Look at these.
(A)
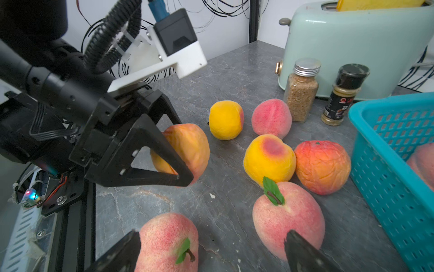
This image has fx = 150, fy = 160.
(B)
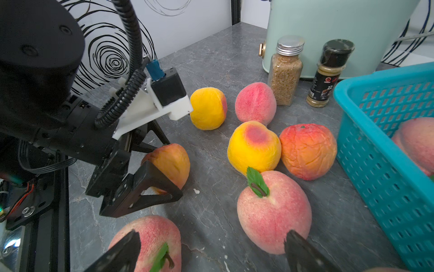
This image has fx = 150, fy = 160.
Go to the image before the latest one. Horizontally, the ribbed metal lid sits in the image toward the right.
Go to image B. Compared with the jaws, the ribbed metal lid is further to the right in the image.
